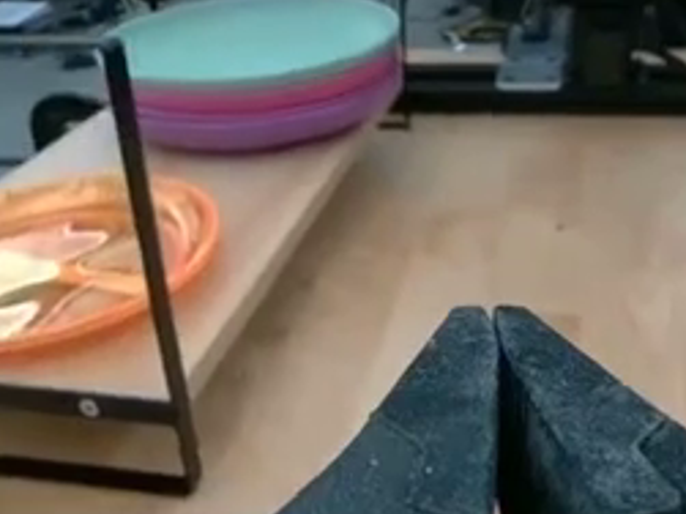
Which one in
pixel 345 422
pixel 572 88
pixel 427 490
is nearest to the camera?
pixel 427 490

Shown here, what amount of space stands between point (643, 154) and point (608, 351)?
0.246 meters

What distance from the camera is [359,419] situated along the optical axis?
38.8 cm

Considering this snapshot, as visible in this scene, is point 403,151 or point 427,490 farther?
point 403,151

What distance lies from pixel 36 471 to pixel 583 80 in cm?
50.0

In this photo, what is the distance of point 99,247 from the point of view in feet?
1.432

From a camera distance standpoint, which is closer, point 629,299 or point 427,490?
point 427,490

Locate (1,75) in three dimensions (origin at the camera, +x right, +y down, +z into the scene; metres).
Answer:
(-1.591, -0.858, 4.233)

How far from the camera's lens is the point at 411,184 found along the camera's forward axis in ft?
1.963

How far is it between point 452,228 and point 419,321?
103 millimetres

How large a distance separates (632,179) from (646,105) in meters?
0.125

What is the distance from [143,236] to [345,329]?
169 mm

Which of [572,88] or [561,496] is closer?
[561,496]

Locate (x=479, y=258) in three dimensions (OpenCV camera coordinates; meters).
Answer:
(0.079, 0.000, 0.501)

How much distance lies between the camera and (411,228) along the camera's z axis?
0.541m

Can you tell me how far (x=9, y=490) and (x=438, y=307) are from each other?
0.214m

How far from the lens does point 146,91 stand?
522 millimetres

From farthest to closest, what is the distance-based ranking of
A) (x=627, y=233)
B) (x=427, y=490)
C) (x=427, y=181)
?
1. (x=427, y=181)
2. (x=627, y=233)
3. (x=427, y=490)

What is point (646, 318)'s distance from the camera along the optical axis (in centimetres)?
43.2

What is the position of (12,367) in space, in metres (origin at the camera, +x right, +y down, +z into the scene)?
(-0.129, 0.043, 0.362)

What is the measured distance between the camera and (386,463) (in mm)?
68

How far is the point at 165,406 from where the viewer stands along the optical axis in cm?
34.0

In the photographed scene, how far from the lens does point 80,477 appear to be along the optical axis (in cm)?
37.4
